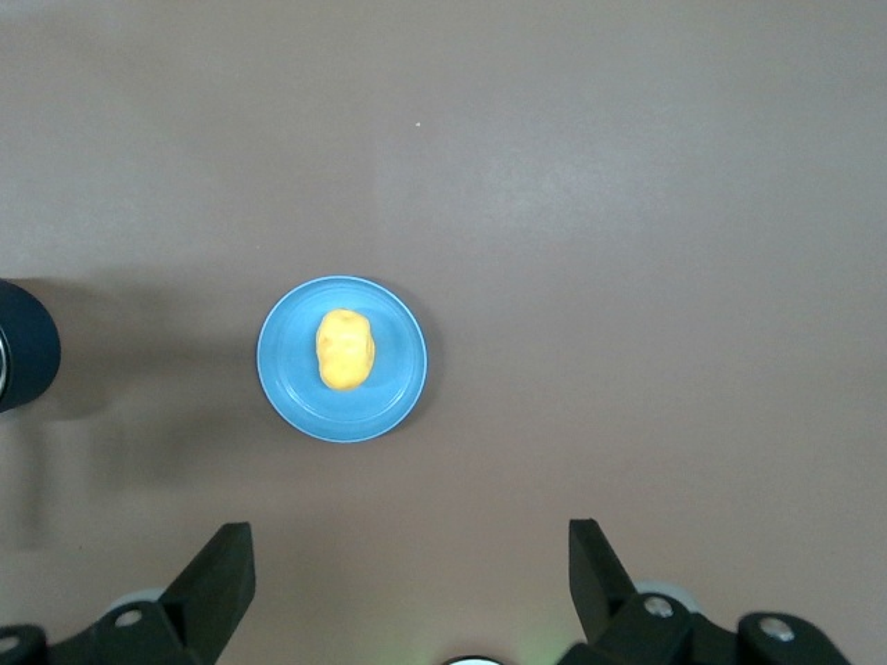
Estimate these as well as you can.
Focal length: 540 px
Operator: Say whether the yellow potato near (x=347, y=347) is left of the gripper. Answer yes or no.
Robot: yes
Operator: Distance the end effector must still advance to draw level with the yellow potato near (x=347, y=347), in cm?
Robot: roughly 42.6 cm
